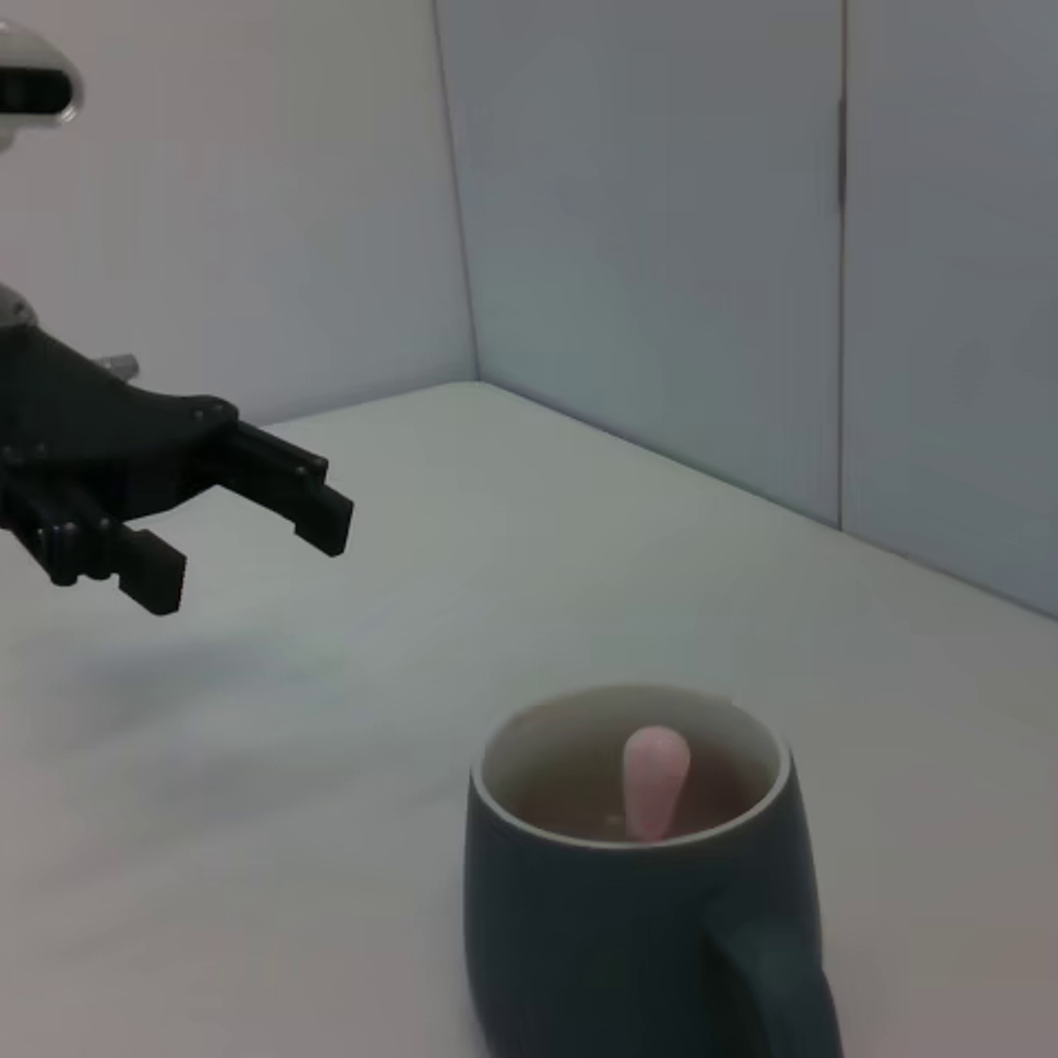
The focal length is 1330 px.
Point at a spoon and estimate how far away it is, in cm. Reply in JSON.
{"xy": [655, 774], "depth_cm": 34.7}
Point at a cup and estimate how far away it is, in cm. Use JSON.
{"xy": [631, 926], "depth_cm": 30.5}
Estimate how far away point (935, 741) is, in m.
0.489
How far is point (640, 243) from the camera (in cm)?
75.9
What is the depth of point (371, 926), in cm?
42.1
